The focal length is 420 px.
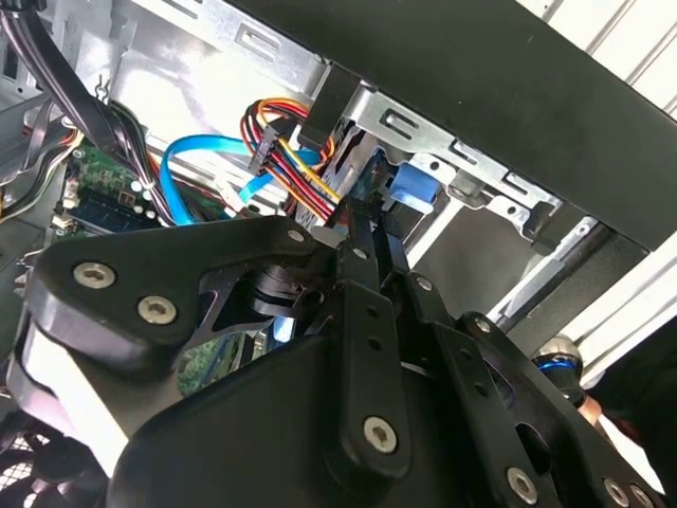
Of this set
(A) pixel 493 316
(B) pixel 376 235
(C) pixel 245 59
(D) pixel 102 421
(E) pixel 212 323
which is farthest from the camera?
(A) pixel 493 316

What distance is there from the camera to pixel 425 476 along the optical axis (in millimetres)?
68

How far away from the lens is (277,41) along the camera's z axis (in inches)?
4.48

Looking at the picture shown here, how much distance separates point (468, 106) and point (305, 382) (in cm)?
9.1

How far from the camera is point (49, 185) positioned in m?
0.31

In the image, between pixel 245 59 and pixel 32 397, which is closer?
pixel 32 397

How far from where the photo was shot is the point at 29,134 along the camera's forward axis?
8.66 inches

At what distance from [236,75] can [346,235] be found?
19.9 centimetres

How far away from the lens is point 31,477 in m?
0.32

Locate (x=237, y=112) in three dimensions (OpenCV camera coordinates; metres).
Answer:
(-0.069, -0.097, 0.292)

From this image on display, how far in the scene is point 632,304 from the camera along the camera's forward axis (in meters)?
0.40

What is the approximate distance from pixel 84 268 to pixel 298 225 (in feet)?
0.19

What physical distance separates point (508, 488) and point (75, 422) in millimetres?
68

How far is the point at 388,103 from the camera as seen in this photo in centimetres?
12.3

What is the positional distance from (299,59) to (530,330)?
134 mm

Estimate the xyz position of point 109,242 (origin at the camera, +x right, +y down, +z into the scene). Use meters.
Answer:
(-0.042, -0.002, 0.078)

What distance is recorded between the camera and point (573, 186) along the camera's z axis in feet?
0.44

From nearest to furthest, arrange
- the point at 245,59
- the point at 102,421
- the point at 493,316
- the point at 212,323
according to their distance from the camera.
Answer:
the point at 102,421, the point at 212,323, the point at 245,59, the point at 493,316

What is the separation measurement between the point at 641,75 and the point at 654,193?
206mm

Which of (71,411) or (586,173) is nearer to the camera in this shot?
(71,411)

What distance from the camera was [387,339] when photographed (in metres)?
0.09

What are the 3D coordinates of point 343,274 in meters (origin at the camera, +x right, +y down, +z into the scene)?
(0.002, 0.006, 0.107)

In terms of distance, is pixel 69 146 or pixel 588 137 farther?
pixel 69 146
